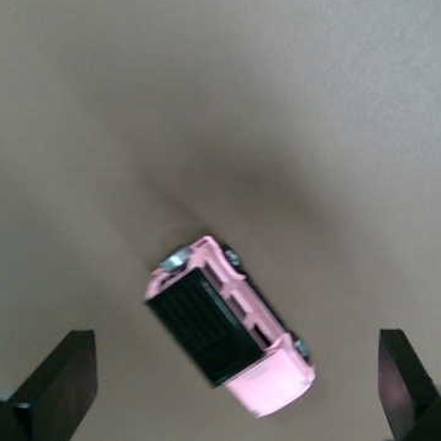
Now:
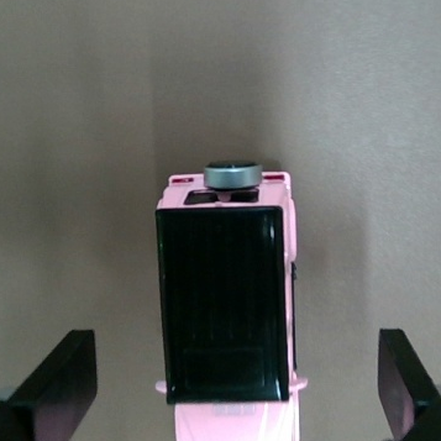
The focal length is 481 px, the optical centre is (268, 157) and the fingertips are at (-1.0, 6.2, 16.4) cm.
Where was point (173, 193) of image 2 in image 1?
[152, 285]
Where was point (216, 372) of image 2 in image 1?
[225, 359]
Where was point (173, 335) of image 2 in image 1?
[192, 355]
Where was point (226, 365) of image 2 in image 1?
[228, 353]
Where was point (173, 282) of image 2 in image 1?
[173, 331]
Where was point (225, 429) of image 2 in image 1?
[260, 383]
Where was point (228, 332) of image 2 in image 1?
[217, 338]
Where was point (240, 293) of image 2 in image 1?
[208, 318]
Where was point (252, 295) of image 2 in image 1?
[215, 315]
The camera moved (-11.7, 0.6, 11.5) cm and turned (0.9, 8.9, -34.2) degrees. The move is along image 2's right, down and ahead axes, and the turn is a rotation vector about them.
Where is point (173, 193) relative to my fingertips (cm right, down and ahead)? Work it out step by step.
Same point in image 1: (152, 285)
Lens distortion: small
Corrected for the turn = (152, 285) rotated by (-0.9, -8.9, 34.2) degrees = (14, 185)
Parallax in x = 14 - 173 = -159 px
Pixels from centre = 14 - 268 = -254 px
Depth = (focal length · move right - pixels from centre · move ahead) / parallax = (481 · (-11.7) - (-254) · 11.5) / (-159) = (-5627.7 - (-2921)) / (-159) = -2706.7 / (-159) = 17.0 cm
Right of the camera = (x - centre x) · depth / focal length = (173 - 268) · 17.0 / 481 = -3.4 cm
Down from the camera = (y - centre y) · depth / focal length = (193 - 157) · 17.0 / 481 = 1.3 cm
Offset = (right, down, depth) - fingertips = (-3.4, 1.3, 17.0) - (-1.0, 6.2, 16.4) = (-2.4, -4.9, 0.6) cm
Between the fingers? no
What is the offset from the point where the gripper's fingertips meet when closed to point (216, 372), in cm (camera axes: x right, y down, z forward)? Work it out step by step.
Same point in image 1: (225, 359)
Lens distortion: small
Corrected for the turn = (225, 359) rotated by (-0.9, -8.9, 34.2) degrees = (36, 292)
Parallax in x = 36 - 216 = -180 px
Pixels from centre = 36 - 268 = -232 px
Depth = (focal length · move right - pixels from centre · move ahead) / parallax = (481 · (-11.7) - (-232) · 11.5) / (-180) = (-5627.7 - (-2668)) / (-180) = -2959.7 / (-180) = 16.4 cm
Right of the camera = (x - centre x) · depth / focal length = (216 - 268) · 16.4 / 481 = -1.8 cm
Down from the camera = (y - centre y) · depth / focal length = (372 - 157) · 16.4 / 481 = 7.3 cm
Offset = (right, down, depth) - fingertips = (-1.8, 7.3, 16.4) - (-1.0, 6.2, 16.4) = (-0.8, 1.1, 0.0) cm
Between the fingers? maybe
